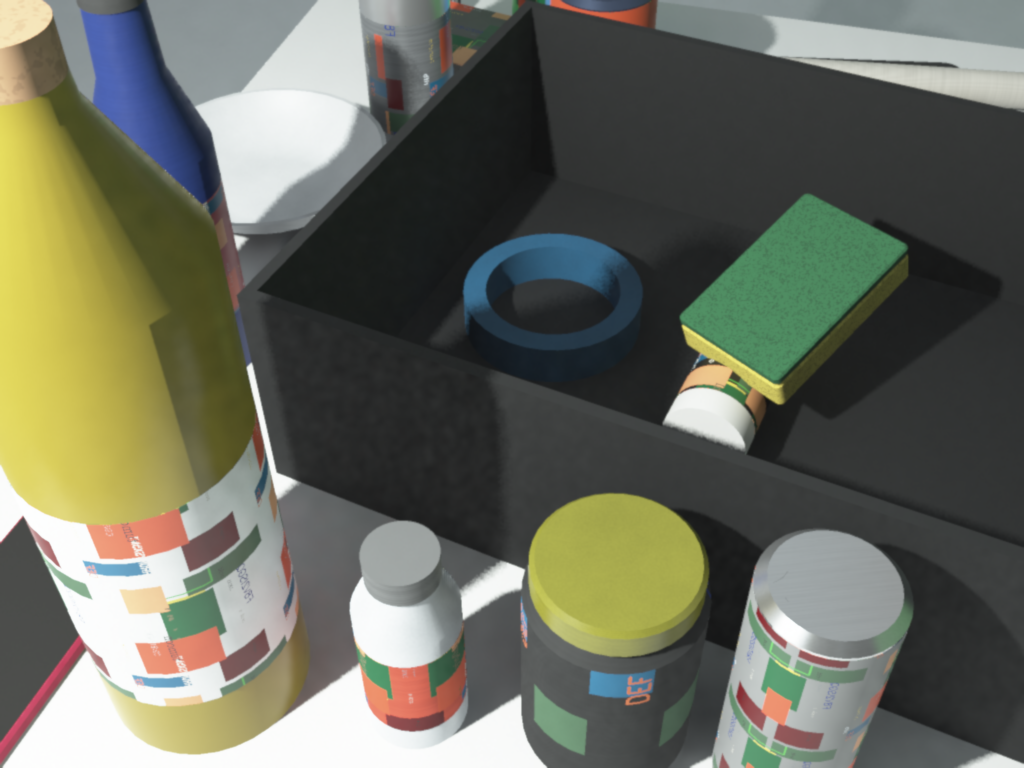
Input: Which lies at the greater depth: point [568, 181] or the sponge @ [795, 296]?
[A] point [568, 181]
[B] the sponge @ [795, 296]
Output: [A]
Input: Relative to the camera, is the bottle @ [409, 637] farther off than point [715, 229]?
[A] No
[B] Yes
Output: [A]
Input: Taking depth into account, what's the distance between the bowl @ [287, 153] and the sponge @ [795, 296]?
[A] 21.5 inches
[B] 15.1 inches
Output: [B]
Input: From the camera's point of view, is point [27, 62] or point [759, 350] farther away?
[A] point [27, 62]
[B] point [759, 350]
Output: [B]
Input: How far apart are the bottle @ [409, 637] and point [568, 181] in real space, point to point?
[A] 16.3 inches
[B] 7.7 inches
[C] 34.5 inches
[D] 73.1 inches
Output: [A]
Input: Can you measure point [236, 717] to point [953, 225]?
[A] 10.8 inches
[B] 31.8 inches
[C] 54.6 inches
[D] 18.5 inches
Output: [D]
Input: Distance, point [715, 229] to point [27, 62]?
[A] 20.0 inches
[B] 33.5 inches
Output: [A]
